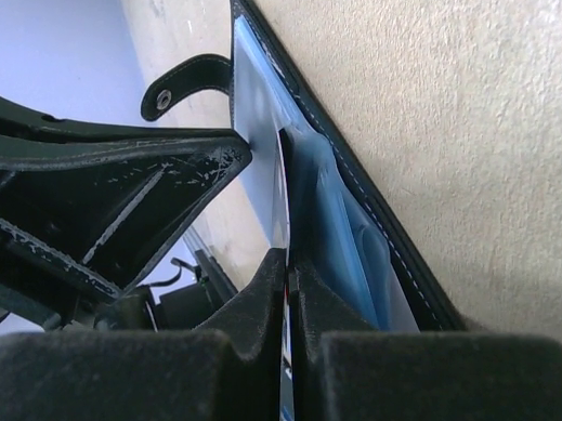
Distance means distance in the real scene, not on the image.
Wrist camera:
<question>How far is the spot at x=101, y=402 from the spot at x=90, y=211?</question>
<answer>About 6.0 in</answer>
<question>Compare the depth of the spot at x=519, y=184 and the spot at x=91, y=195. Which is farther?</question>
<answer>The spot at x=91, y=195</answer>
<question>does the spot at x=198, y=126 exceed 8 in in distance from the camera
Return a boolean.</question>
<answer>True</answer>
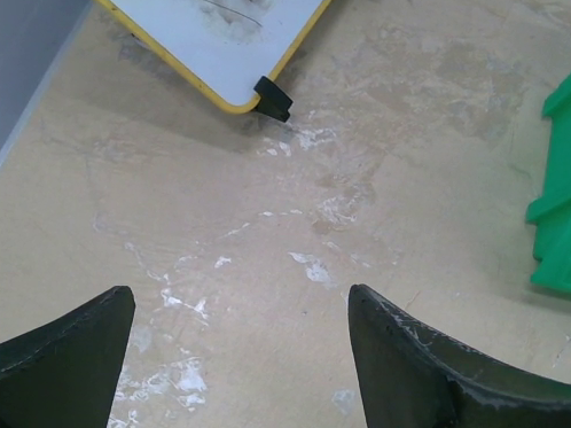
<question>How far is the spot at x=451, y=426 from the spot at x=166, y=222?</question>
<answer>About 12.2 in</answer>
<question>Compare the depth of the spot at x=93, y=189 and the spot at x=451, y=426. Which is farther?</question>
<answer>The spot at x=93, y=189</answer>
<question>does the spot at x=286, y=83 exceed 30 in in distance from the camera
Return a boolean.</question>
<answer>False</answer>
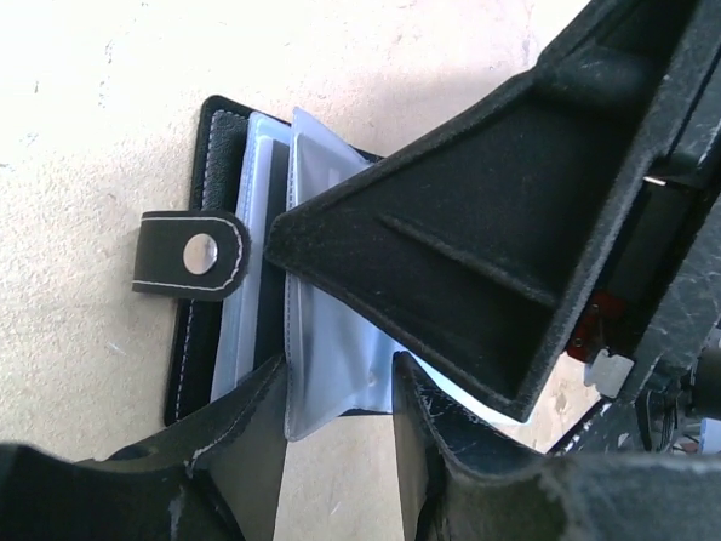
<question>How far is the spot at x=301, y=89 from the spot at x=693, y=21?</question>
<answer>About 5.0 in</answer>
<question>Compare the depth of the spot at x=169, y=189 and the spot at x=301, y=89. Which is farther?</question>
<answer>The spot at x=301, y=89</answer>
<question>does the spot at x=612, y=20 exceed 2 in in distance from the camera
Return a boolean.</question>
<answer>True</answer>
